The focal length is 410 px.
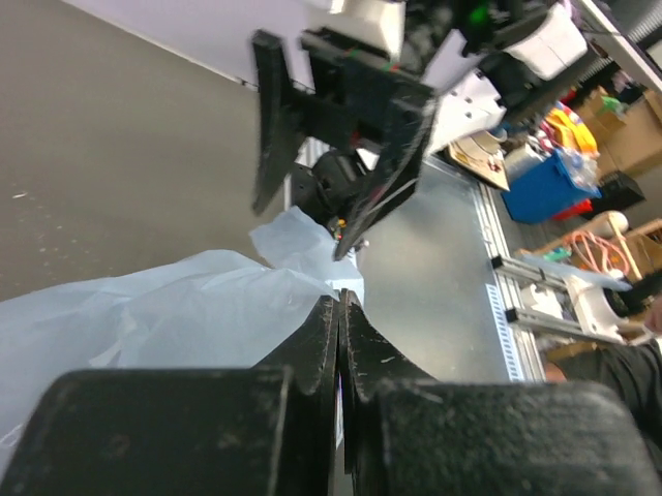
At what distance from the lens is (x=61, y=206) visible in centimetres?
43.9

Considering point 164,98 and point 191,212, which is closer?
point 191,212

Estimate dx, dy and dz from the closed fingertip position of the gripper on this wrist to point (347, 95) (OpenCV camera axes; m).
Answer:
(0.006, -0.117, 0.108)

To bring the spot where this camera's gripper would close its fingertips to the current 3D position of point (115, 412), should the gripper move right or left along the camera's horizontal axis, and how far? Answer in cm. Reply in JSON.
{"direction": "left", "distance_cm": 1.9}

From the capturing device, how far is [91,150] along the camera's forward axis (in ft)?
1.60

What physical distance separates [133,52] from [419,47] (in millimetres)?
507

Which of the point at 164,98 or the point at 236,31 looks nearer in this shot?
the point at 164,98

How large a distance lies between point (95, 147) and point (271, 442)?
560mm

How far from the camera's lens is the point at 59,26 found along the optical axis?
0.54 m

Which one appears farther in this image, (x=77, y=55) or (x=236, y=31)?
(x=236, y=31)

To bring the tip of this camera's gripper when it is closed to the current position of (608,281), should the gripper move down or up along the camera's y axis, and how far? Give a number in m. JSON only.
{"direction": "down", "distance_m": 0.056}

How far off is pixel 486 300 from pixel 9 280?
76.7 centimetres

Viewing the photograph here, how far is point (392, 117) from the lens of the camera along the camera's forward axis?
0.740ft

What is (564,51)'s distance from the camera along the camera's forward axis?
43.5 centimetres

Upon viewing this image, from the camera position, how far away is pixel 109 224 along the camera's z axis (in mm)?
460

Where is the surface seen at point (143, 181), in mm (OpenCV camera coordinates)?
(-245, -85, 509)

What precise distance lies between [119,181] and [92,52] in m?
0.21

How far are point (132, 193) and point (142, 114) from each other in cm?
13.3

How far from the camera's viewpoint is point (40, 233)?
415 millimetres

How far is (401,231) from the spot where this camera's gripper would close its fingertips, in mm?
629

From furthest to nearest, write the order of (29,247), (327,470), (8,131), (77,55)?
1. (77,55)
2. (8,131)
3. (29,247)
4. (327,470)

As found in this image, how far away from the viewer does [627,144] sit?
3.55 meters

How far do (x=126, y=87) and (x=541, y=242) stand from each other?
306.5 cm

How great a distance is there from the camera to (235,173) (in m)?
0.60

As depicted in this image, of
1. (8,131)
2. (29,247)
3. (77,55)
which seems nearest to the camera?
(29,247)

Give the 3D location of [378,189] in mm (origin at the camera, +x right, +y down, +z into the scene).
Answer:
(26, -37, 256)

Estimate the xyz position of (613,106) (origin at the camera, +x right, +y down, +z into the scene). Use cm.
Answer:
(240.1, -122.7, 345.4)
